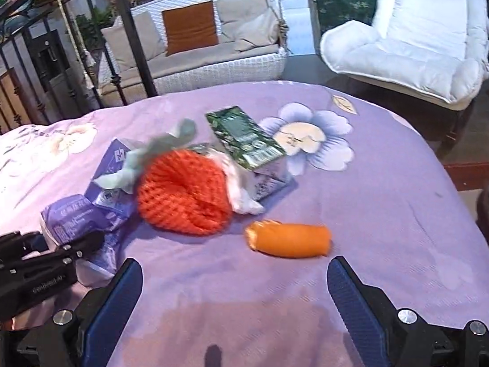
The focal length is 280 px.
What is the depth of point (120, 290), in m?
0.089
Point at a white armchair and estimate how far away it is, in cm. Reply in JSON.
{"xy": [422, 39], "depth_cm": 114.5}
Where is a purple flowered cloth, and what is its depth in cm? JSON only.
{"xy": [386, 214], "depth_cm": 22.0}
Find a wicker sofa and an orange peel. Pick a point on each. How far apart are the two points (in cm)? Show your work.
Wicker sofa: at (203, 53), depth ~ 143.2 cm
Orange peel: at (290, 241), depth ~ 22.0 cm
Difference in the image plane ~ 84.6 cm
Depth difference = 143.2 - 22.0 = 121.2 cm
Total distance = sqrt(difference in the image plane**2 + depth difference**2) = sqrt(84.6**2 + 121.2**2) = 147.8 cm
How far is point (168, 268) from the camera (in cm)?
23.1
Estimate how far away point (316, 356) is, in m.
0.143
